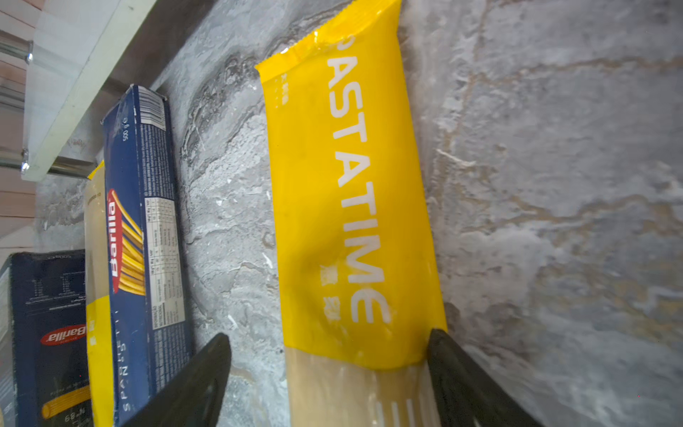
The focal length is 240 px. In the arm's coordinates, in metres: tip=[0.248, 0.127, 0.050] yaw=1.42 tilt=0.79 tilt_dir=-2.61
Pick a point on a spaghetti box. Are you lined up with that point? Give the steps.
Spaghetti box: at (150, 332)
Going straight down, the gripper lands at: (335, 336)
Offset right in the image ≈ -0.147 m
Offset up in the image ≈ -0.023 m
Image right, in the arm's axes = (cos(yaw), sin(yaw)) = (cos(1.42), sin(1.42)) = (0.150, 0.989)
Image up, in the arm's axes = (-sin(yaw), cos(yaw)) = (-0.989, 0.150)
Move = offset right · image right + offset up · image up = -0.147 · (0.150, 0.989) + (-0.023) · (-0.989, 0.150) = (0.001, -0.149) m
Goal = tip + move = (0.248, 0.127) + (0.001, -0.149) = (0.249, -0.022) m
Length of the move = √(0.001² + (-0.149)²) = 0.149 m
Lined up (within 0.02 m)? 0.149 ≥ 0.02, so no
